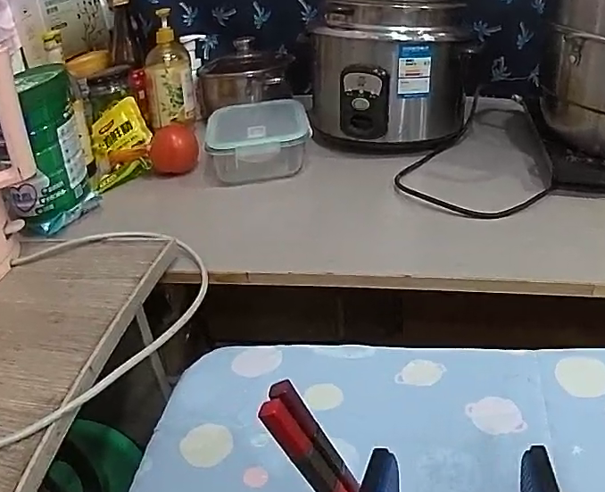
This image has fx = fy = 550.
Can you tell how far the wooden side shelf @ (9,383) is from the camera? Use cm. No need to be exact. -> That's 42cm.
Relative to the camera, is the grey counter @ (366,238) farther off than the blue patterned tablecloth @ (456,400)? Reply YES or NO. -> YES.
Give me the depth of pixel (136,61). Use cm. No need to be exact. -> Somewhere near 94cm.
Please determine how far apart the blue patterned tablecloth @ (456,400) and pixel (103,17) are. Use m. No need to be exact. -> I'd say 1.01m.
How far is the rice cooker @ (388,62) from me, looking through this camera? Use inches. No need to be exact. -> Somewhere near 29in.
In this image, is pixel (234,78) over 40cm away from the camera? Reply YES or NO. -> YES.
